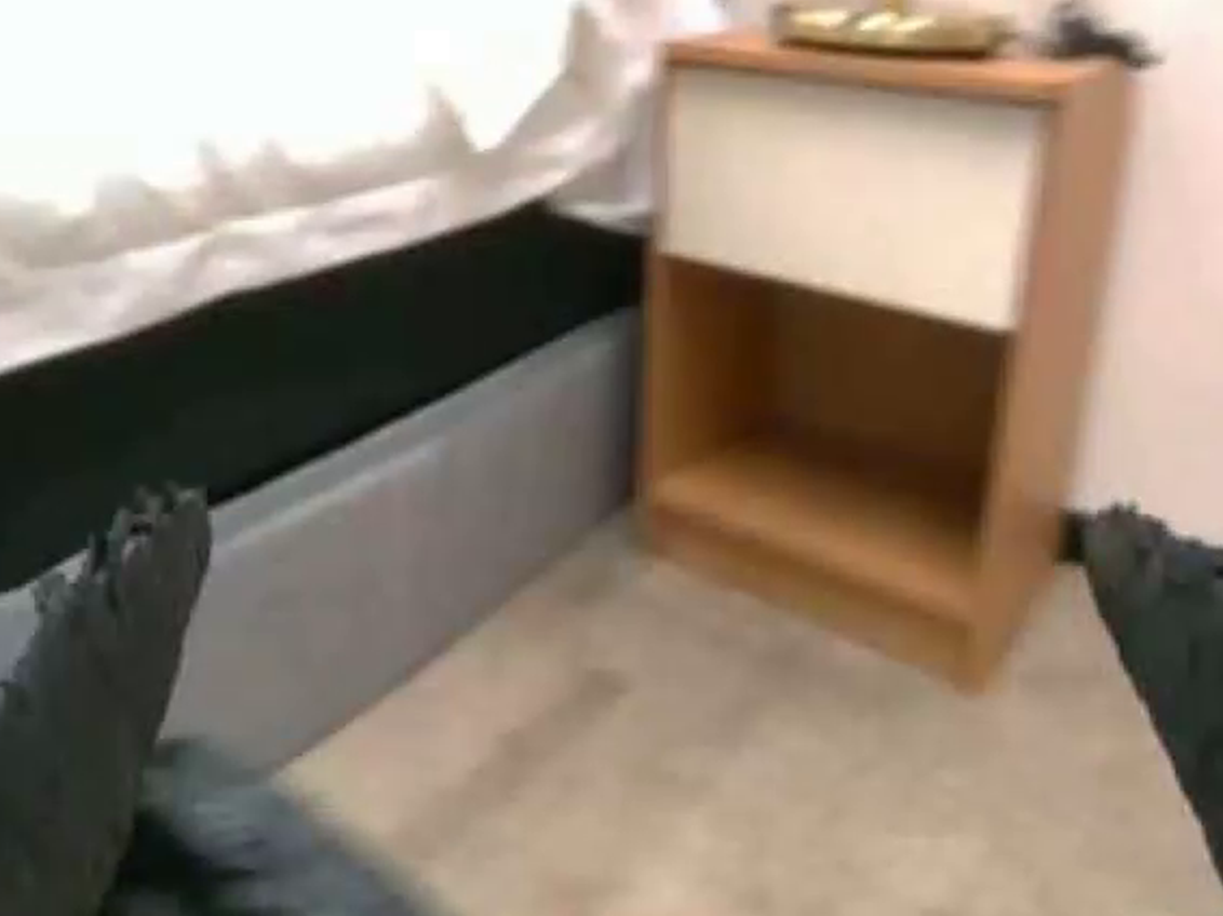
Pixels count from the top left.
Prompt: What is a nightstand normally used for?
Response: It is used to keep things like a lamp, book or clock within reach of a bed.

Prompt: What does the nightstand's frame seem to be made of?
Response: It seems to be made of wood or a wood-look board.

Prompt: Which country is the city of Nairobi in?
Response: Kenya

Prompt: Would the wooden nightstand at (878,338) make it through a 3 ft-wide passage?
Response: Yes

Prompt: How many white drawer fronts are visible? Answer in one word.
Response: One

